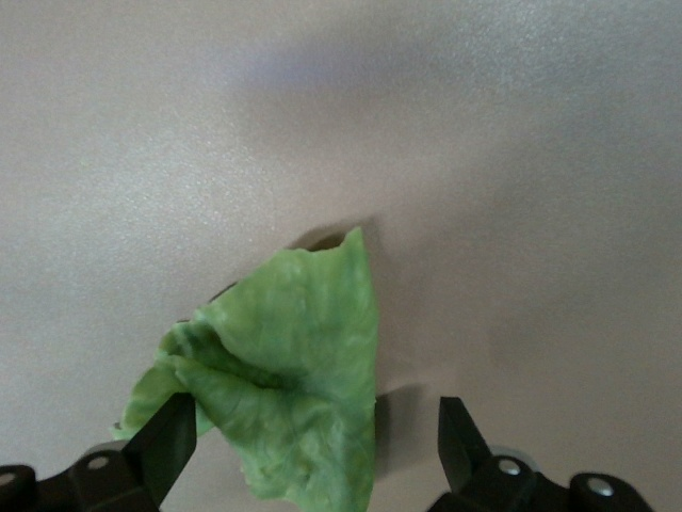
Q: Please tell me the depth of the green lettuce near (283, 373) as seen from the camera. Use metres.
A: About 0.143 m.
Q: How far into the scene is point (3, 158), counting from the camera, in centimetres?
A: About 13.5 cm.
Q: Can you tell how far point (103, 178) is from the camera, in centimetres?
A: About 13.7 cm.
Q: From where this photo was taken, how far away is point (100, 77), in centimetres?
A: About 12.8 cm.
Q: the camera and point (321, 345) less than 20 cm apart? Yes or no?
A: Yes.
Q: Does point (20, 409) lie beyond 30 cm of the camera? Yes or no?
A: No.
